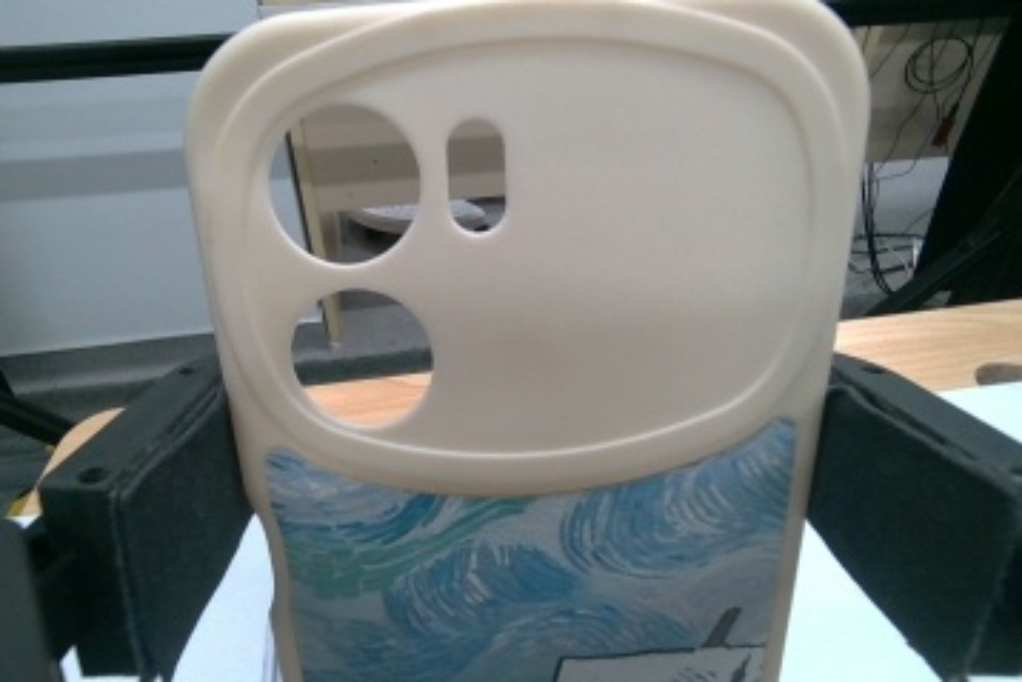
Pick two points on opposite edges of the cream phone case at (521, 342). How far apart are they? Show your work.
Actual size ~ 7.5 cm
Edge pixels: (218, 342), (832, 342)
Size in the image = 832 - 218 = 614 px
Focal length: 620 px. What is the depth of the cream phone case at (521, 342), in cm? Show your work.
Depth = focal length * actual size / size in the image = 620 * 7.5 / 614 = 7.6 cm
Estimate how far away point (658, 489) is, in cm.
7.8
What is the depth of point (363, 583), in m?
0.08
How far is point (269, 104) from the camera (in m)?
0.07
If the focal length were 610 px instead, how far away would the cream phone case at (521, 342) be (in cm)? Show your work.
Depth = focal length * actual size / size in the image = 610 * 7.5 / 614 = 7.5 cm
